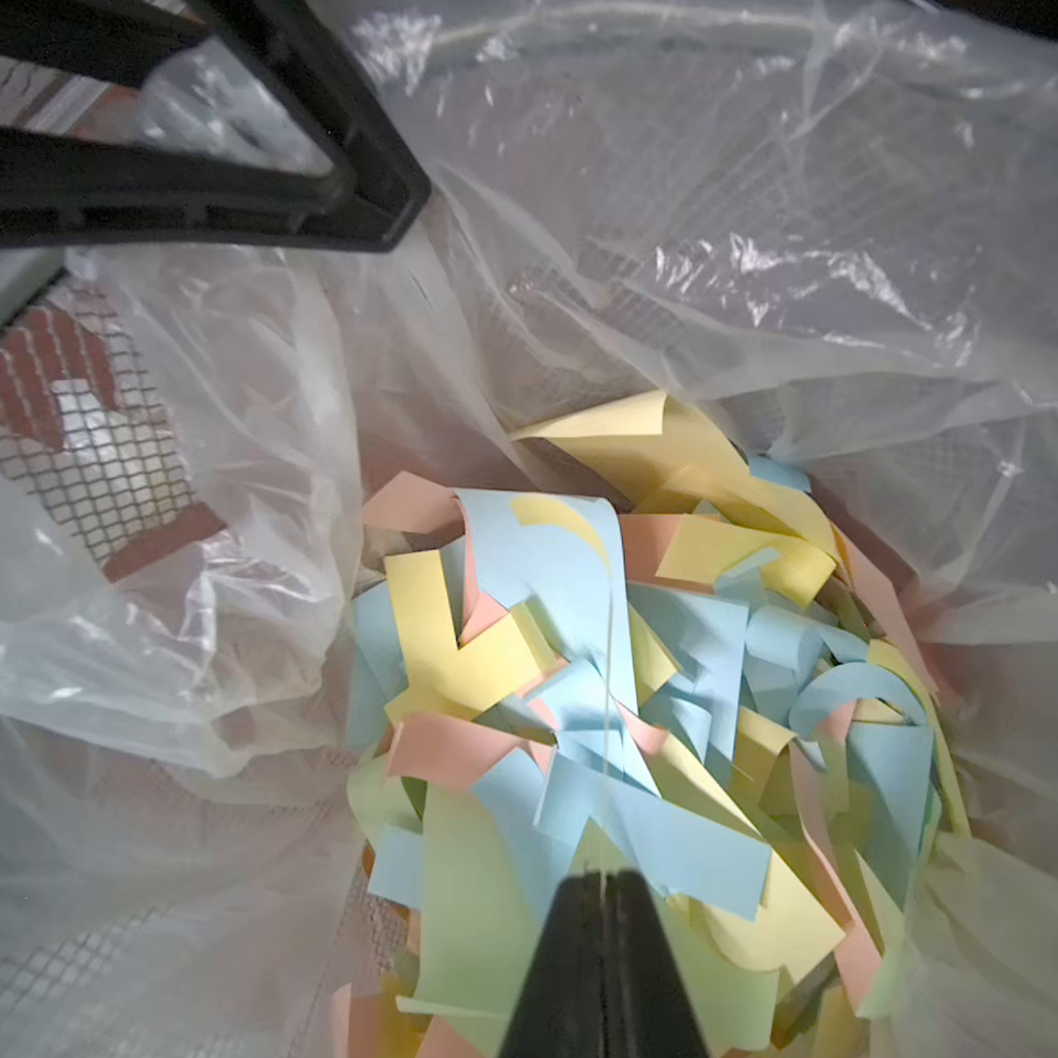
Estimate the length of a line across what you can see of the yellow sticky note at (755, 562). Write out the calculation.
True span ≈ 5.7 cm
Endpoints: (669, 544), (827, 578)
Span in pixels = √((827 - 669)² + (578 - 544)²) = 162 px
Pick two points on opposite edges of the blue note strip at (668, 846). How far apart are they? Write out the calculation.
True span ≈ 7.7 cm
Endpoints: (544, 793), (763, 887)
Span in pixels = √((763 - 544)² + (887 - 793)²) = 238 px
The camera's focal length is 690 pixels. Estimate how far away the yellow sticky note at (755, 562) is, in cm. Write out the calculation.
Depth = focal length · true span / span in pixels = 690 · 5.7 / 162 = 24.3 cm
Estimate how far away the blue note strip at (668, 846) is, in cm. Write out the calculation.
Depth = focal length · true span / span in pixels = 690 · 7.7 / 238 = 22.3 cm
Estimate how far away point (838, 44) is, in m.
0.10
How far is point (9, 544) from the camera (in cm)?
10.8
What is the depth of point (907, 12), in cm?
9.3
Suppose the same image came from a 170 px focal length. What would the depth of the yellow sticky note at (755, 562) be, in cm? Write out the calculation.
Depth = focal length · true span / span in pixels = 170 · 5.7 / 162 = 6.0 cm
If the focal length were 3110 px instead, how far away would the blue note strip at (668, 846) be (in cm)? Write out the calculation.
Depth = focal length · true span / span in pixels = 3110 · 7.7 / 238 = 100.6 cm
